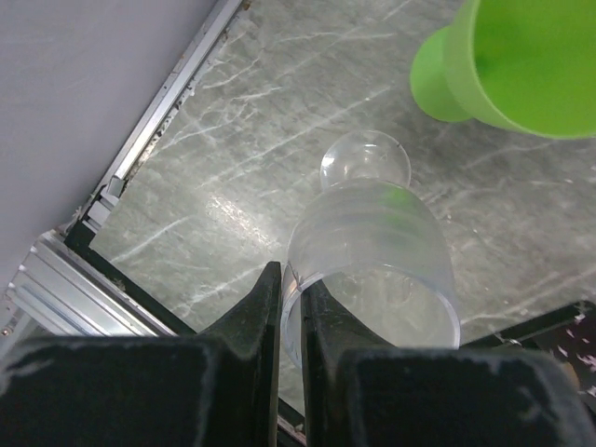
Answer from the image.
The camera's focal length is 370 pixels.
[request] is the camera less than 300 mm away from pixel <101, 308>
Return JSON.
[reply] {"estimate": false}
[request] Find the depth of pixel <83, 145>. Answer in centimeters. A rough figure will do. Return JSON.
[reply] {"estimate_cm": 32}
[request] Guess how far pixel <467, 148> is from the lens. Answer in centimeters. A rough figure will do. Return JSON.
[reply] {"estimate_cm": 31}
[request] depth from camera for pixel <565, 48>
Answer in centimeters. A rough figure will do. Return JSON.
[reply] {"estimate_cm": 19}
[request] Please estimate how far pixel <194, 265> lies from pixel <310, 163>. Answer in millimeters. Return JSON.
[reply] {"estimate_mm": 159}
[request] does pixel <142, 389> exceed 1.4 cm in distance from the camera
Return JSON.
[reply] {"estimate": true}
